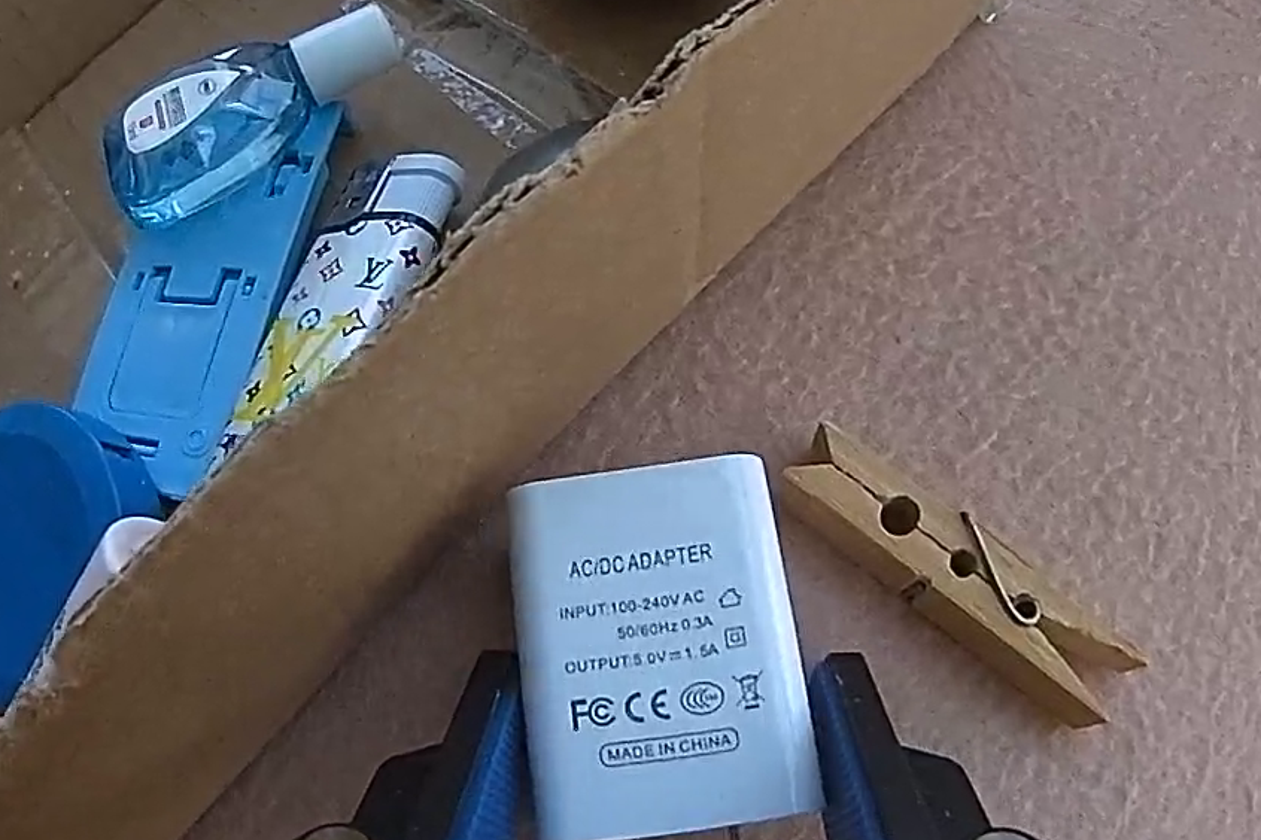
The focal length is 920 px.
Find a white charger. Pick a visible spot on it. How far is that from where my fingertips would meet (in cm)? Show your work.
Where the fingertips would meet: pixel (676, 694), depth ≈ 12.9 cm
White charger: pixel (667, 712), depth ≈ 10.9 cm
Ahead = object depth - fingertip depth = 10.9 - 12.9 = -2.0 cm
Right of the fingertips ≈ -0.1 cm
Down from the fingertips ≈ -0.4 cm
Distance = sqrt(ahead^2 + right^2 + down^2) = sqrt((-2.0)^2 + (-0.1)^2 + (-0.4)^2) = 2.0 cm
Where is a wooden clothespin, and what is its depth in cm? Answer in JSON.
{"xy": [974, 586], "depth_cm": 12.0}
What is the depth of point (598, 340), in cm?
12.3
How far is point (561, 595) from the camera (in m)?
0.11
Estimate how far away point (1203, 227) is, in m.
0.15
